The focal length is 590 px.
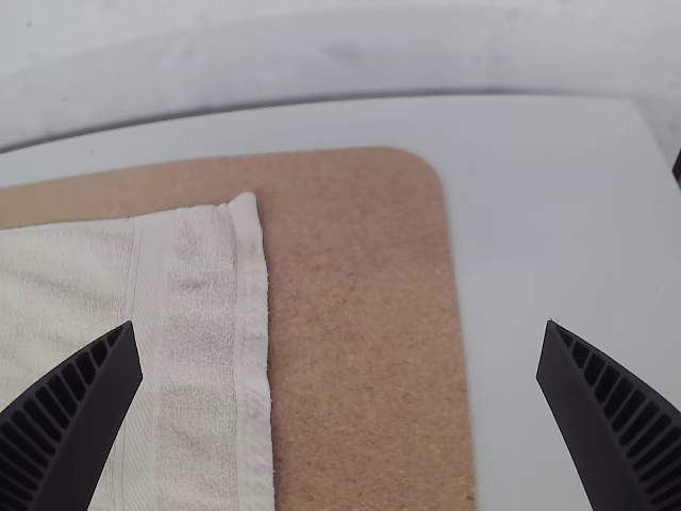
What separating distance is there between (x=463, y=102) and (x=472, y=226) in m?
0.120

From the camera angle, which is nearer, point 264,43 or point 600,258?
point 600,258

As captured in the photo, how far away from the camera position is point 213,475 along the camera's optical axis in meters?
0.267

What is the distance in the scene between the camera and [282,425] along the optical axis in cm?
28.4

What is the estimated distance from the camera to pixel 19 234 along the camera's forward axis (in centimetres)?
38.0

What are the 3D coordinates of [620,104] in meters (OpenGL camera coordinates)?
(0.221, 0.133, -0.410)

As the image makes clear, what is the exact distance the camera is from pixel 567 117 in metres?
0.402

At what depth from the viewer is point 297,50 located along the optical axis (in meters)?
0.684

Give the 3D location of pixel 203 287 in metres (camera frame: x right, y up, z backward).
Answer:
(-0.084, -0.011, -0.333)

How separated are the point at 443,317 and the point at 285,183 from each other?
13.9cm

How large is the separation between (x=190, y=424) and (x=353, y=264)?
129mm

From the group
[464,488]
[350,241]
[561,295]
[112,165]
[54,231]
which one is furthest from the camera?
[112,165]

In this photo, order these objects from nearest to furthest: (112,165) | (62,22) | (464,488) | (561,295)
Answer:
1. (464,488)
2. (561,295)
3. (112,165)
4. (62,22)

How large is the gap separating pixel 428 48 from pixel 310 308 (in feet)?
1.565

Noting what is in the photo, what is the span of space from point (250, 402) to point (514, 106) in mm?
285

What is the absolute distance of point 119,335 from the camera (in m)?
0.127

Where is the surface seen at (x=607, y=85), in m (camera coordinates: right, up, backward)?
(0.362, 0.256, -0.709)

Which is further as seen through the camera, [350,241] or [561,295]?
[350,241]

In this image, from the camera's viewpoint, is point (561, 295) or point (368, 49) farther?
point (368, 49)

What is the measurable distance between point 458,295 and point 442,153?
11.2 centimetres

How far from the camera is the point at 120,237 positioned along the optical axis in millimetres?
365

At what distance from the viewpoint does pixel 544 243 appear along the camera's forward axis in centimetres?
33.6

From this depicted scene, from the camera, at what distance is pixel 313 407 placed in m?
0.289
